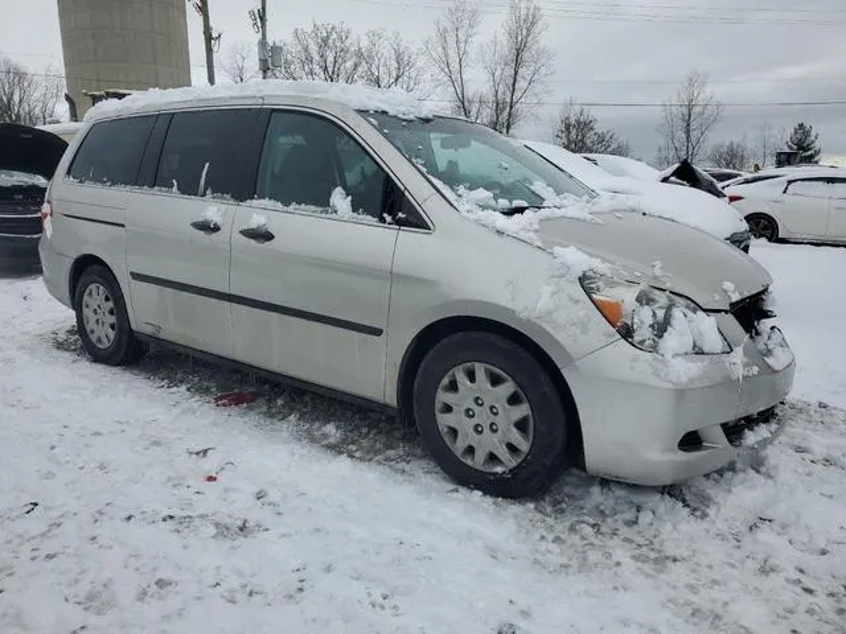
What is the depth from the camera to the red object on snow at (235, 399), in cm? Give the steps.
Opposite edges: (213, 401), (256, 397)
True size across the view ≈ 26.5 cm
Size in pixels = √((256 − 213)² + (401 − 397)²) = 43 px
Focal length ≈ 690 px
Depth = focal length × true size ÷ size in pixels = 690 × 26.5 ÷ 43 = 425.2 cm
